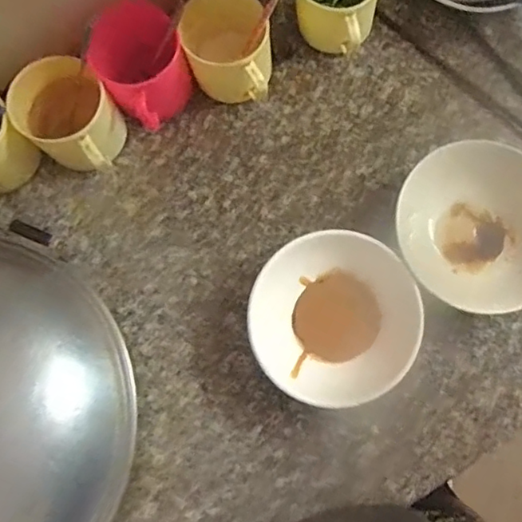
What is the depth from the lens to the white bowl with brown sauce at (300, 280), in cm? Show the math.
Edge pixels: (335, 230), (335, 409)
Real size across the line of sight ≈ 19.1 cm
Size in pixels = 409 - 230 = 179 px
Focal length ≈ 580 px
Depth = focal length × real size / size in pixels = 580 × 19.1 / 179 = 61.9 cm
